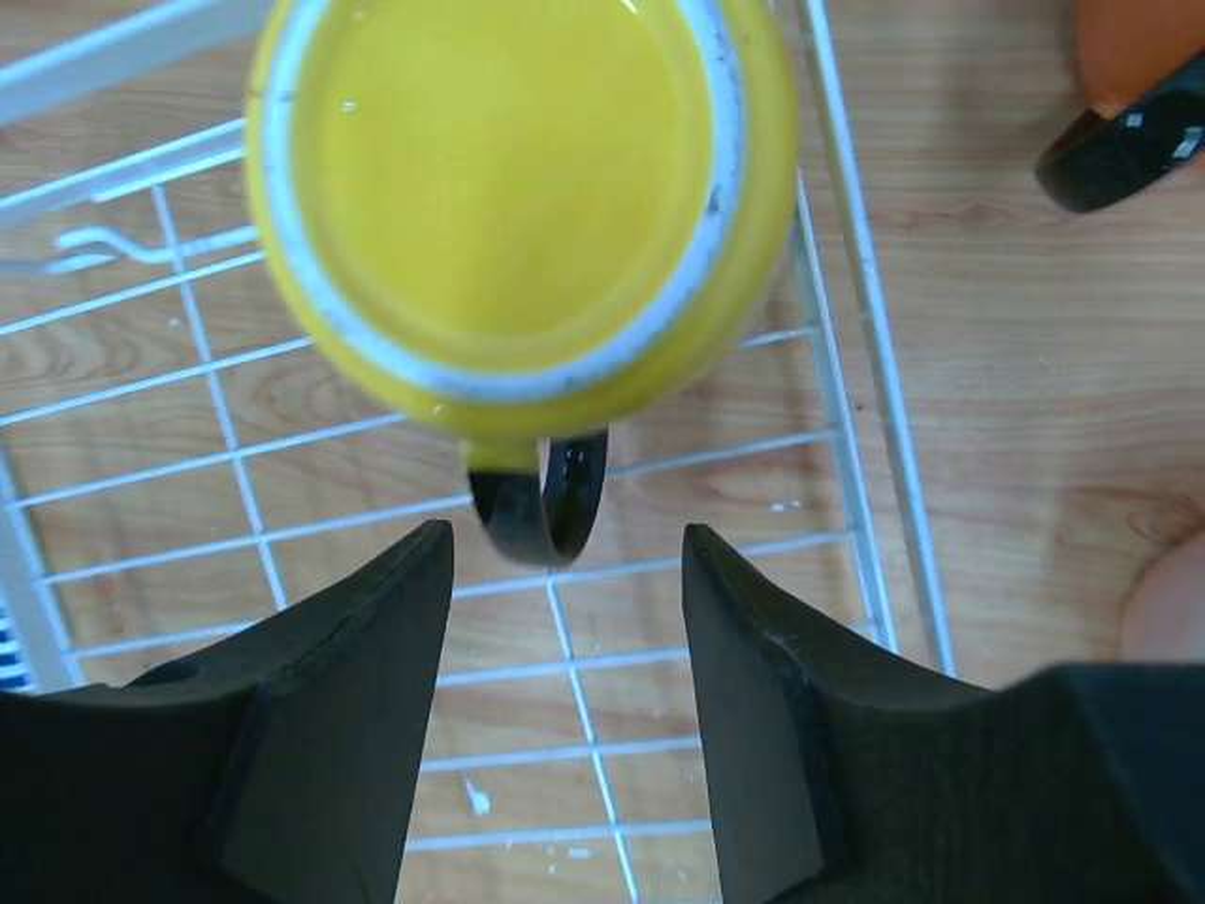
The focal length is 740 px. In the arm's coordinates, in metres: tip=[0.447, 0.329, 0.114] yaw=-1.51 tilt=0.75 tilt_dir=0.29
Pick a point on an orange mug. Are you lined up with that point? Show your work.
Orange mug: at (1140, 130)
Spot straight below the gripper: (565, 543)
Gap right in the picture ≈ 0.104 m
Gap up in the picture ≈ 0.080 m
Picture right, in the arm's axes = (cos(yaw), sin(yaw)) = (cos(-1.51), sin(-1.51)) = (0.061, -0.998)
Picture up, in the arm's axes = (-sin(yaw), cos(yaw)) = (0.998, 0.061)
Move = gap right × picture right + gap up × picture up = 0.104 × (0.061, -0.998) + 0.080 × (0.998, 0.061) = (0.086, -0.099) m
Target = tip + move = (0.447, 0.329) + (0.086, -0.099) = (0.533, 0.230) m
Length of the move = √(0.086² + (-0.099)²) = 0.131 m
Lined up (within 0.02 m)? 0.131 ≥ 0.02, so no
